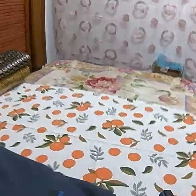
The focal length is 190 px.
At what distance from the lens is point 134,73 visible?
4.612ft

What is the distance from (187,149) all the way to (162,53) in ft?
5.922

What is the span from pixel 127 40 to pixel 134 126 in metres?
1.812

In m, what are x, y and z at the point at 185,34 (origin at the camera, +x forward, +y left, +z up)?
(1.756, -0.859, 0.699)

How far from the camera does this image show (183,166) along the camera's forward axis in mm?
254

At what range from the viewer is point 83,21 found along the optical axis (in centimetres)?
207.6

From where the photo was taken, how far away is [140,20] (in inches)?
73.81

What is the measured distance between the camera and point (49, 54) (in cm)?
235.8

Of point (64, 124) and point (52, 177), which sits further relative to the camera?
point (64, 124)

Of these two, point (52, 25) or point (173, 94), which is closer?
point (173, 94)

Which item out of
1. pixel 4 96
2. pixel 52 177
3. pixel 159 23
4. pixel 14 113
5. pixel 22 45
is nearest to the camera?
pixel 52 177

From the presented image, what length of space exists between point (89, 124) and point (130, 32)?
1814 millimetres

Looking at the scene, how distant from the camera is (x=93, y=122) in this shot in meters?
0.348

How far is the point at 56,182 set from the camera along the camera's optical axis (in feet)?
0.693

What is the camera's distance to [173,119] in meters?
0.368

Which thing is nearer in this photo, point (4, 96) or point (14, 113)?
point (14, 113)

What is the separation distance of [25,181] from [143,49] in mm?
1960

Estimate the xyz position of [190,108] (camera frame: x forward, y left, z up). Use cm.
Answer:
(95.4, -49.3, -4.1)

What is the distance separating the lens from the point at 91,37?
2124 mm

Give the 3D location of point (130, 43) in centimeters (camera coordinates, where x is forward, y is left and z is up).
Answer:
(200.8, -32.9, 60.0)

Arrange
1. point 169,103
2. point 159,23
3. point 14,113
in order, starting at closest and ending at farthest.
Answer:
point 14,113, point 169,103, point 159,23

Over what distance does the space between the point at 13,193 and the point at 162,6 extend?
2.021 metres

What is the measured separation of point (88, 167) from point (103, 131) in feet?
0.286
